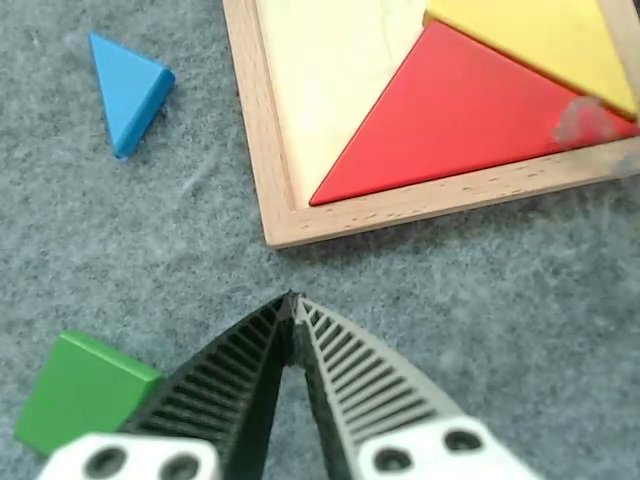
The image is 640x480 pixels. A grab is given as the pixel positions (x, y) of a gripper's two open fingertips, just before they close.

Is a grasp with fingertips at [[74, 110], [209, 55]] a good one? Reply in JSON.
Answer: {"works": true}

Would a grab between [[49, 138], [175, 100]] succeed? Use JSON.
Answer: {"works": false, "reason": "slips"}

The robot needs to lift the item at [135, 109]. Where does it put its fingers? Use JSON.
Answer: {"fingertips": [[80, 112], [206, 67]]}

